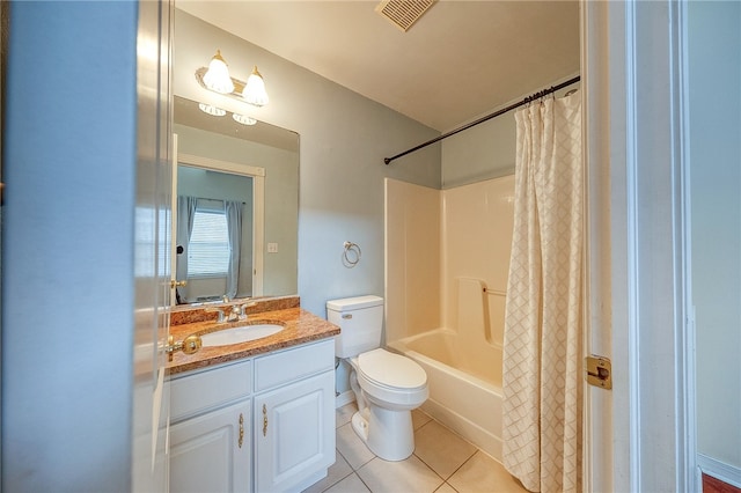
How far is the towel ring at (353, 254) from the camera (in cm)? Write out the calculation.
Edges: (351, 241), (351, 268)
Physical span ≈ 20.4 cm
Apparent span = 268 - 241 = 27 px
Focal length ≈ 250 px
Distance from the camera = focal length · physical span / apparent span = 250 · 20.4 / 27 = 188.9 cm
